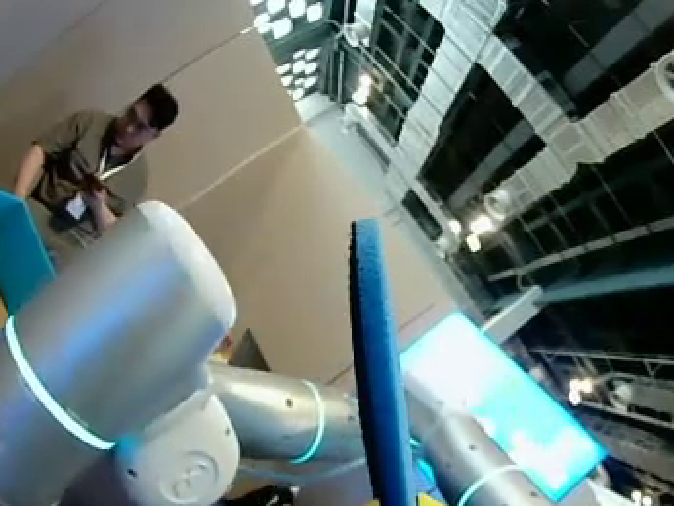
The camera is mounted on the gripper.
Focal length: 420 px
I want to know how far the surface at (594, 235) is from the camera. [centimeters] 517.6
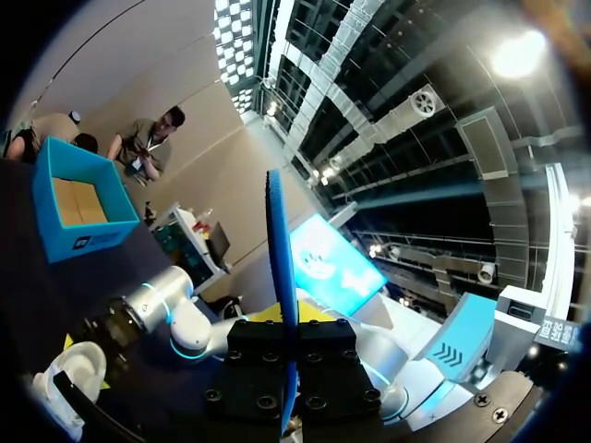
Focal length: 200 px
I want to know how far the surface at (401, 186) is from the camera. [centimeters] 498.0
